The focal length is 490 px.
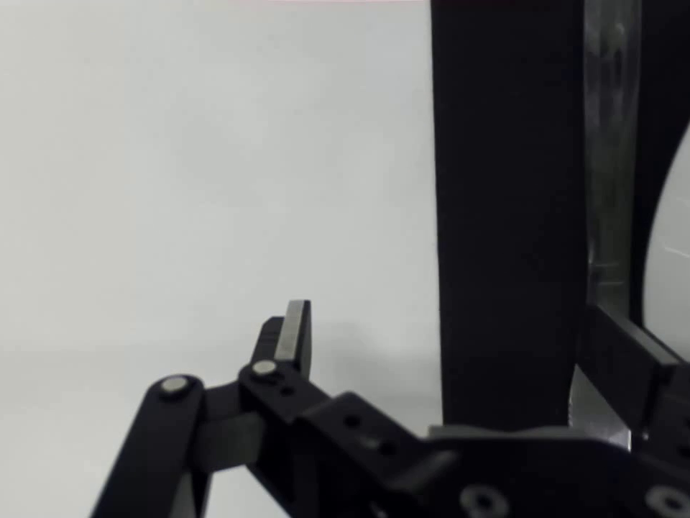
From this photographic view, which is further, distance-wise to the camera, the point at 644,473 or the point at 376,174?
the point at 376,174

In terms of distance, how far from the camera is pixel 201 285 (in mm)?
204

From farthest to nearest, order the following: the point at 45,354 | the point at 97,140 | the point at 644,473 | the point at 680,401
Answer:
the point at 45,354, the point at 97,140, the point at 680,401, the point at 644,473

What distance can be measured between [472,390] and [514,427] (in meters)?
0.024

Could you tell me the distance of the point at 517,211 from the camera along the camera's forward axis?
16.7 centimetres

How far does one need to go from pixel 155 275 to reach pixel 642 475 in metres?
0.184

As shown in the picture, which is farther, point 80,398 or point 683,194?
point 80,398

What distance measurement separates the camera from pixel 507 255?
6.84 inches

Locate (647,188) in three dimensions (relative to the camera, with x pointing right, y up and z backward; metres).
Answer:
(0.097, 0.022, -0.157)

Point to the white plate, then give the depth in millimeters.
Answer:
(688, 259), 140 millimeters

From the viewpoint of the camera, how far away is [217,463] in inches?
4.30

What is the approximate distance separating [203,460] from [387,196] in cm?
10.7

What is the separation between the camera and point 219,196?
0.618 feet

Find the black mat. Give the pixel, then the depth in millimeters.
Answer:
(509, 216), 169 millimeters

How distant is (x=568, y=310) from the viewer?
176 millimetres

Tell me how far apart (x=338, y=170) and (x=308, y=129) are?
17mm

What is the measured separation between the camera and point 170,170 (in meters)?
0.188

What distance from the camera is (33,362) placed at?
0.240 meters

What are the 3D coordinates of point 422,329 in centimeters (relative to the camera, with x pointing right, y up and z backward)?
(3.0, -2.7, -19.1)
